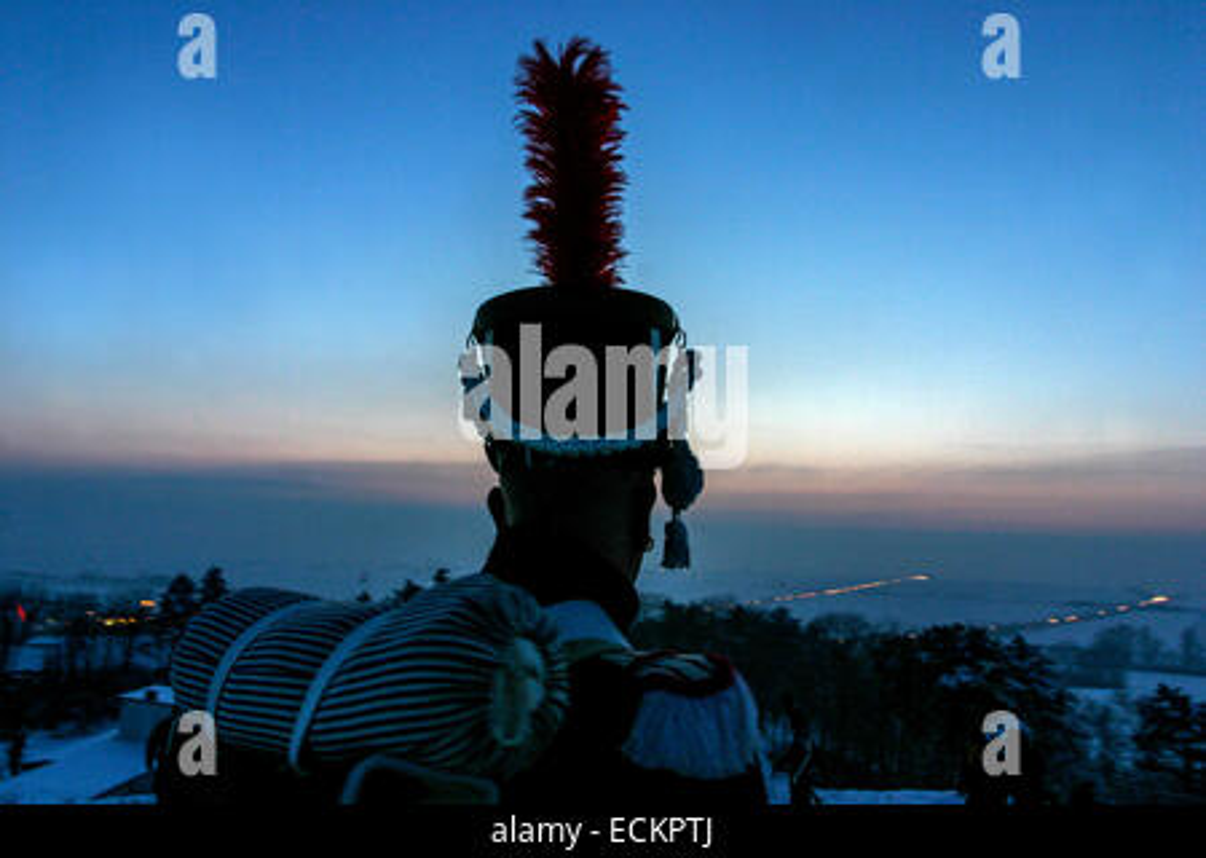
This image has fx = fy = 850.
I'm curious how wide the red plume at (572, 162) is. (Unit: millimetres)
105 millimetres
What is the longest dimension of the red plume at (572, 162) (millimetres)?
273 millimetres
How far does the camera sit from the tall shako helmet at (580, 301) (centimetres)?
88.4 centimetres
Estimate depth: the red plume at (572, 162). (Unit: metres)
0.947 metres
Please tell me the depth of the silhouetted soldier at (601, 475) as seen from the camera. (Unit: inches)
33.6 inches
